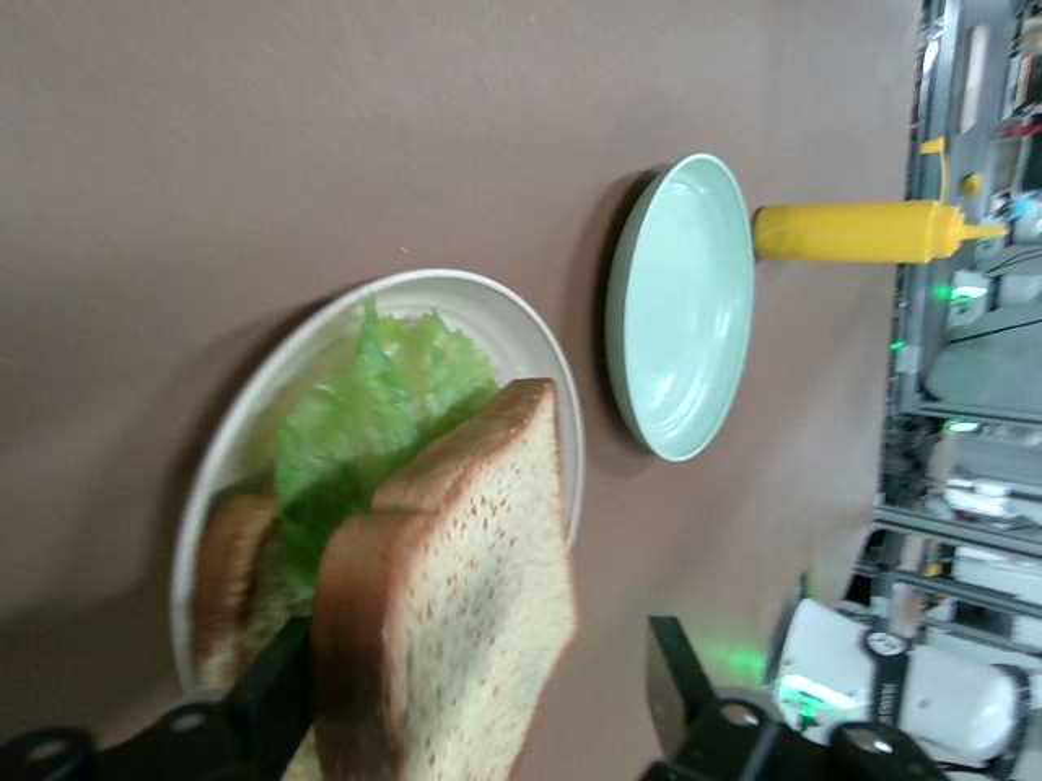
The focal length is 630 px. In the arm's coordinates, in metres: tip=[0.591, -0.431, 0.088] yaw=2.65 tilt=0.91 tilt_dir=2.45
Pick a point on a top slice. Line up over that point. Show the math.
Top slice: pixel (464, 610)
Spot straight below the gripper: (474, 630)
Gap right in the image ≈ -0.004 m
Gap up in the image ≈ 0.007 m
Image right, in the arm's axes = (cos(yaw), sin(yaw)) = (cos(2.65), sin(2.65)) = (-0.882, 0.472)
Image up, in the arm's axes = (-sin(yaw), cos(yaw)) = (-0.472, -0.882)
Move = gap right × image right + gap up × image up = -0.004 × (-0.882, 0.472) + 0.007 × (-0.472, -0.882) = (0.000, -0.008) m
Target = tip + move = (0.591, -0.431) + (0.000, -0.008) = (0.591, -0.439) m
Length of the move = √(0.000² + (-0.008)²) = 0.008 m
Lined up before moving (within 0.02 m)? 0.008 < 0.02, so yes
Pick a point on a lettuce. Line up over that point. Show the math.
Lettuce: pixel (372, 409)
Spot straight below the gripper: (474, 630)
Gap right in the image ≈ 0.009 m, after correcting for the viewing angle (in raw pixels, the point is left of the landing spot)
Gap up in the image ≈ 0.051 m
Image right, in the arm's axes = (cos(yaw), sin(yaw)) = (cos(2.65), sin(2.65)) = (-0.882, 0.472)
Image up, in the arm's axes = (-sin(yaw), cos(yaw)) = (-0.472, -0.882)
Move = gap right × image right + gap up × image up = 0.009 × (-0.882, 0.472) + 0.051 × (-0.472, -0.882) = (-0.032, -0.041) m
Target = tip + move = (0.591, -0.431) + (-0.032, -0.041) = (0.559, -0.472) m
Length of the move = √((-0.032)² + (-0.041)²) = 0.052 m
Lined up before moving (within 0.02 m)? 0.052 ≥ 0.02, so no
